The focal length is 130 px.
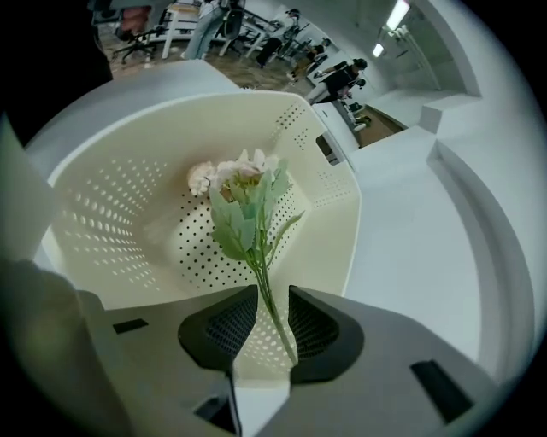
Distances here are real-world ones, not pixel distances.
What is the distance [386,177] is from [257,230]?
1.275m

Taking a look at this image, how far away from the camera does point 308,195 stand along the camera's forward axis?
0.345m

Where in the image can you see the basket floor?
(102, 222)

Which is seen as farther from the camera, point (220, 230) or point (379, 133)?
point (379, 133)

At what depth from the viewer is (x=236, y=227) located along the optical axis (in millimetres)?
124

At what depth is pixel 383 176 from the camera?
0.894 m

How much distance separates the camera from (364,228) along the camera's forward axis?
748 mm

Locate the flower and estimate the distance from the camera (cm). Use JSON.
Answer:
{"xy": [244, 192], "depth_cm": 12.8}

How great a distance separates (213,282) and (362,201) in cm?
111.7

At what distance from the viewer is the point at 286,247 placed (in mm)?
281

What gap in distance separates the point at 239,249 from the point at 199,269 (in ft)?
0.343

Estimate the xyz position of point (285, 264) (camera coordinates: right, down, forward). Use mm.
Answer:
(23, 91, 253)

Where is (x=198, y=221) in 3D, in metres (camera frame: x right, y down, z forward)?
(-0.119, 0.003, 0.189)

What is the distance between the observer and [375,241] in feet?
2.074

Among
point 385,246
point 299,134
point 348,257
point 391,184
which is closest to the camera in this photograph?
point 348,257

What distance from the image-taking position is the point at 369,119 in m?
2.024

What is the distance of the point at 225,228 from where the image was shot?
0.127 m

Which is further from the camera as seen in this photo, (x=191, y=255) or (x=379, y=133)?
(x=379, y=133)

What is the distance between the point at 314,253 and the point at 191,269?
0.207 metres
